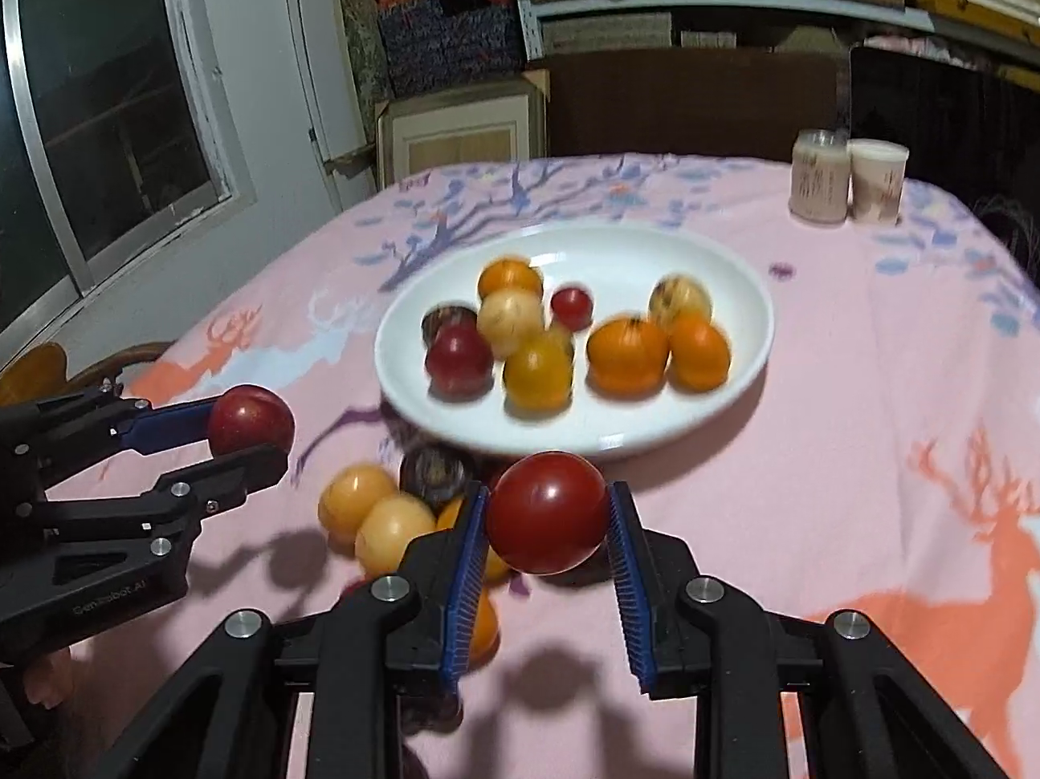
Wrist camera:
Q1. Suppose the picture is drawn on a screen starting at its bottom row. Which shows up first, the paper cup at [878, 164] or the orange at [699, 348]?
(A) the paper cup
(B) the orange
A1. (B)

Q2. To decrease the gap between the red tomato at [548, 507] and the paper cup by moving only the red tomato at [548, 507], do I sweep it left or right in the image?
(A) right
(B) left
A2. (A)

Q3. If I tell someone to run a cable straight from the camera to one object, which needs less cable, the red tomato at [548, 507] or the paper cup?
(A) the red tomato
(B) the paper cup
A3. (A)

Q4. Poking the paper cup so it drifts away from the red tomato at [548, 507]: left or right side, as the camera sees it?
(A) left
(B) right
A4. (A)

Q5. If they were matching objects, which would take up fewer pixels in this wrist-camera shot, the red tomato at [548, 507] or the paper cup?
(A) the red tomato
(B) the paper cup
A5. (B)

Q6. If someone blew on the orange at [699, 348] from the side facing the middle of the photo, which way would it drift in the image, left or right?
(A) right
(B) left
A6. (A)

